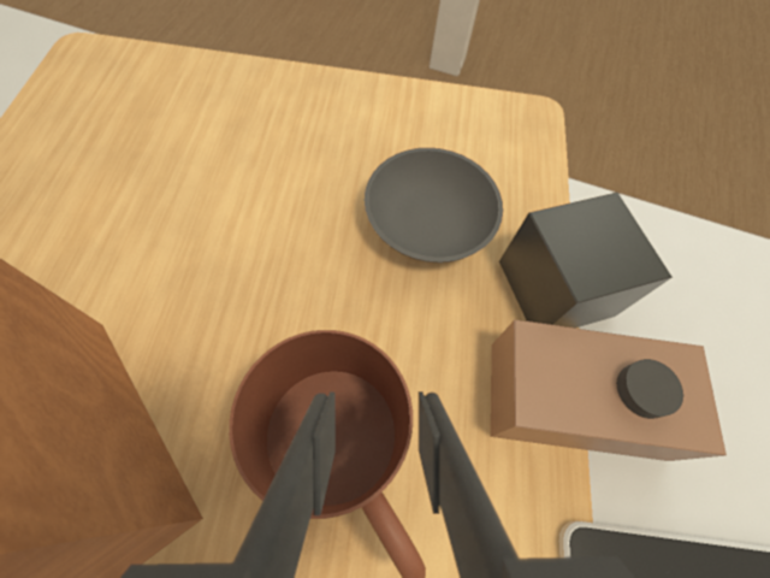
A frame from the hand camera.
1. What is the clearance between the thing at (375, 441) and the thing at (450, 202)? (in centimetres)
Roughly 7cm.
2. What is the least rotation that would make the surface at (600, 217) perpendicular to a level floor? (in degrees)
Roughly 90°.
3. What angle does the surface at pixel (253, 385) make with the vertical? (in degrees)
Roughly 1°.
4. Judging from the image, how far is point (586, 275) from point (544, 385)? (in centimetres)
Roughly 6cm.
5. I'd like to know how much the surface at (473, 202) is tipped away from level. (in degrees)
Roughly 41°.
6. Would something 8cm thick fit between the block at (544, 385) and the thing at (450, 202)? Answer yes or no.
No.
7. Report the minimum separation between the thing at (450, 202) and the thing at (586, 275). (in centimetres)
Roughly 1cm.
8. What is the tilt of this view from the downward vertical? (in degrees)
Roughly 26°.
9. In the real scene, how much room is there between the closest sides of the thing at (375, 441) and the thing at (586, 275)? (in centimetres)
Roughly 9cm.
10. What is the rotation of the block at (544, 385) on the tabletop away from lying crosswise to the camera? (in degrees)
Roughly 7°.
